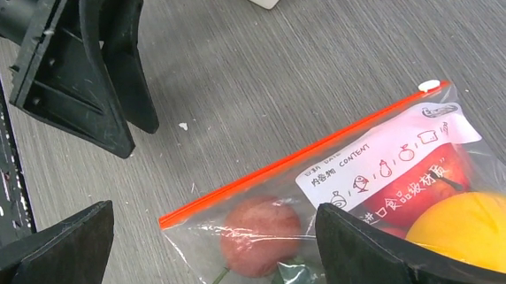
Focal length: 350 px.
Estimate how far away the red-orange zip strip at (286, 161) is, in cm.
30.3
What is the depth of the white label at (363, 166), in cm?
23.9
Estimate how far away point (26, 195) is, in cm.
38.3
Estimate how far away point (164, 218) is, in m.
0.30
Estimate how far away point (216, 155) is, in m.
0.34
